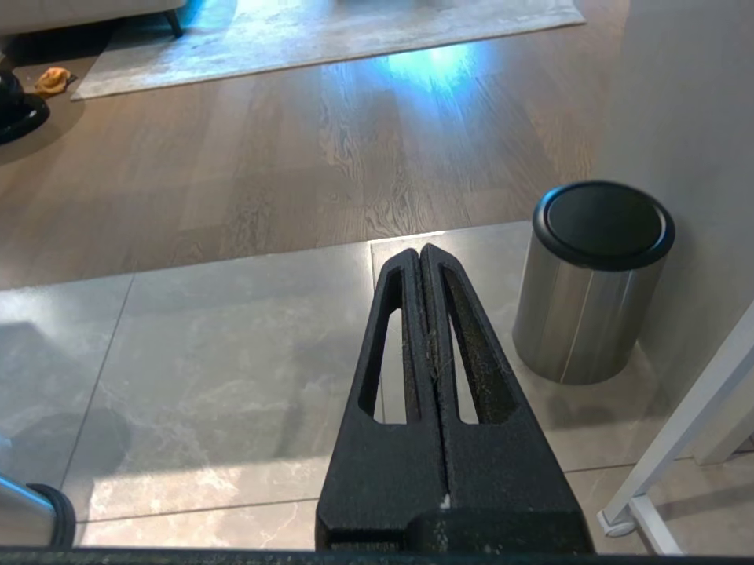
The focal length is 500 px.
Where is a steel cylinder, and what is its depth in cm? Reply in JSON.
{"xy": [591, 283], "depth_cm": 72.0}
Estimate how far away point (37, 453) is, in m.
0.934
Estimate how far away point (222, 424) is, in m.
0.932
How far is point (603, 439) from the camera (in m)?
0.826
